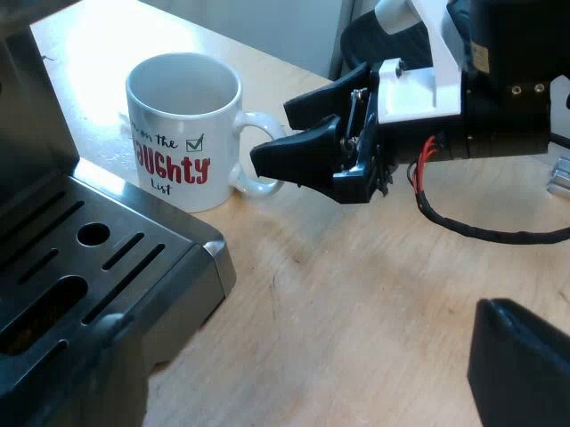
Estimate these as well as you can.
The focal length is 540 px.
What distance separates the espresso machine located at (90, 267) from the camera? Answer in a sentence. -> The camera is separated from the espresso machine located at (90, 267) by 0.31 meters.
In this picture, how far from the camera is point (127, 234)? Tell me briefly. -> The range from the camera to point (127, 234) is 0.33 meters.
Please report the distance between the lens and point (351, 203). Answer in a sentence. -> Seen from the camera, point (351, 203) lies at a depth of 0.33 meters.
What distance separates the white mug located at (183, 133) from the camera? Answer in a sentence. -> Looking through the camera, the white mug located at (183, 133) is about 0.36 meters away.
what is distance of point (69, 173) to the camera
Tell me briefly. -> The camera's distance to point (69, 173) comes out to 0.36 meters.
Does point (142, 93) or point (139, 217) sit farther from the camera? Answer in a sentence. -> Of the pair point (142, 93) and point (139, 217), the one farther out is point (142, 93).
